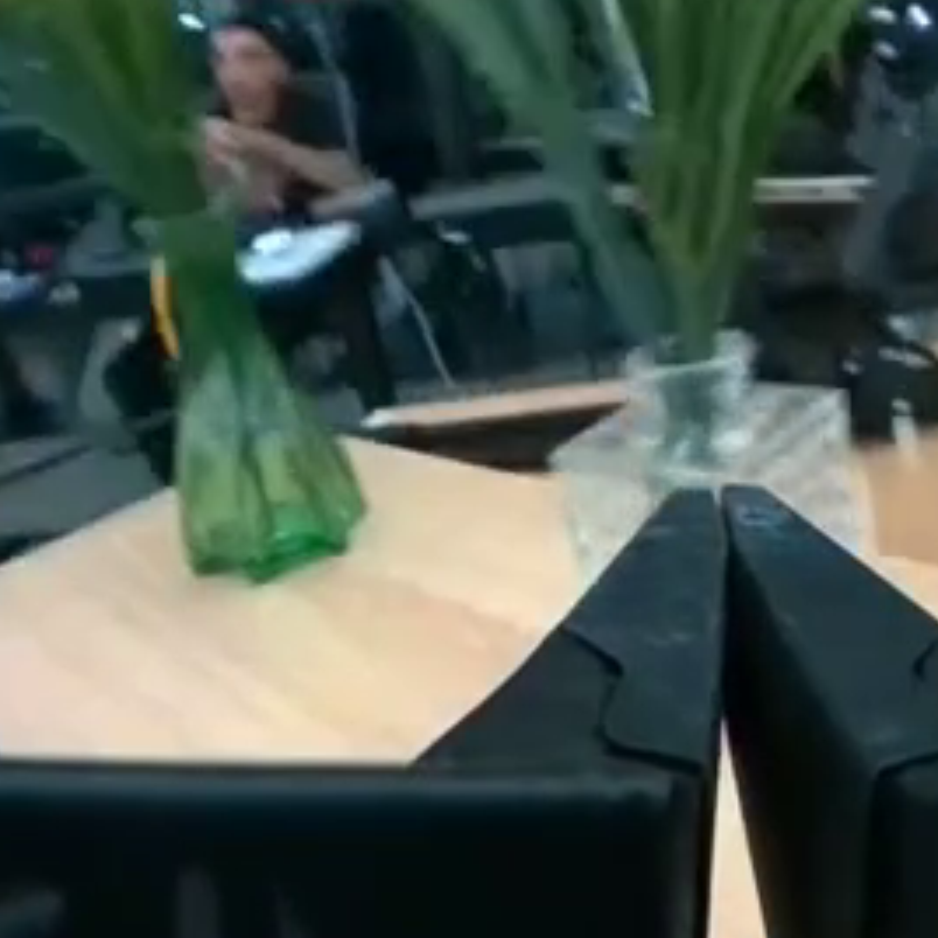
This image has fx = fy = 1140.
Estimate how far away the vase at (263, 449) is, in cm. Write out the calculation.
True size ≈ 12.1 cm
Edges: (233, 224), (280, 571)
Size in the image = √((280 - 233)² + (571 - 224)²) = 350 px
Distance = focal length · true size / size in the image = 1140 · 12.1 / 350 = 39.4 cm
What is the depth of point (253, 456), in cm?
39.2
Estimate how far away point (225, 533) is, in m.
0.39
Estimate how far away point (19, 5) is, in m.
0.33
